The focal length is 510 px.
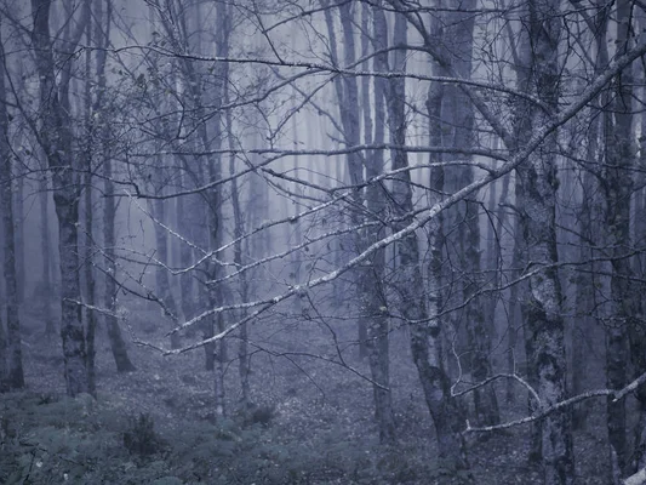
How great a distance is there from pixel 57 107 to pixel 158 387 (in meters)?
8.89

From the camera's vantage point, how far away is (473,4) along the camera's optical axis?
452 inches

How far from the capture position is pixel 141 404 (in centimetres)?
1277

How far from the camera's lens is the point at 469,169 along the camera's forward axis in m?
12.1

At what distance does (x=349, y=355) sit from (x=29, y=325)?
13738mm

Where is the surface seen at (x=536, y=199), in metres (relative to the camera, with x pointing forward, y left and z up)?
(5.80, -2.41, 0.49)

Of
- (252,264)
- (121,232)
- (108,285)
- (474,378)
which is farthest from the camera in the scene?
(121,232)

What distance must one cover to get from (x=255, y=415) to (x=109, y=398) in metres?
3.46

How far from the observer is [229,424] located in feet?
30.7

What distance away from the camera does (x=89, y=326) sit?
1261 cm

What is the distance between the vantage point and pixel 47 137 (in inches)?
349

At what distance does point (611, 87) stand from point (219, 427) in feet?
26.8

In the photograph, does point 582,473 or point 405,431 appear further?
point 405,431

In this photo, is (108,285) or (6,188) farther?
(108,285)

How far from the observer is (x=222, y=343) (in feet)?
51.0

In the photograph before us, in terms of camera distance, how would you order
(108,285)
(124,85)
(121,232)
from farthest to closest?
(121,232)
(108,285)
(124,85)

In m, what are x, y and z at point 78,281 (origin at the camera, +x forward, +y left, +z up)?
(9.76, 4.72, -0.76)

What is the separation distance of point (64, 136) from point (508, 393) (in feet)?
42.1

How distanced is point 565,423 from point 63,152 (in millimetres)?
8571

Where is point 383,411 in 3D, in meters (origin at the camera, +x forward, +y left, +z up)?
(10.89, -1.29, -3.61)

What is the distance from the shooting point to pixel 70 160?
9645 mm

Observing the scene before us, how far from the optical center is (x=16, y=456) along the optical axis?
489 centimetres
